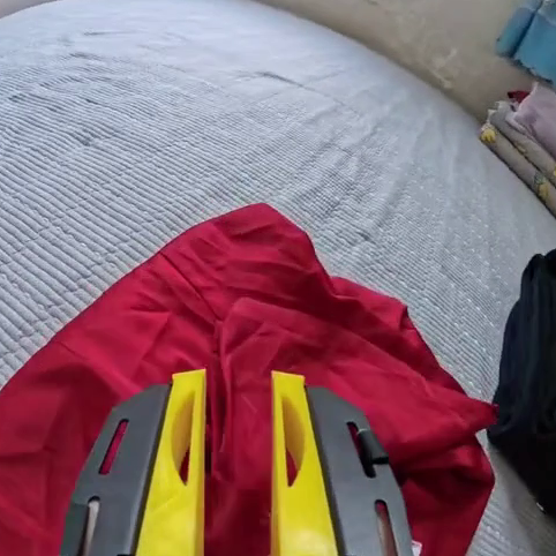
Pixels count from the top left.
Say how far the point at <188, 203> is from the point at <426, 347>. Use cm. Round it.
28 centimeters.

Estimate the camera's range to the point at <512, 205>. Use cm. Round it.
80 centimeters.

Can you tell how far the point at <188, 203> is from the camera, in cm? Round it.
34 centimeters.

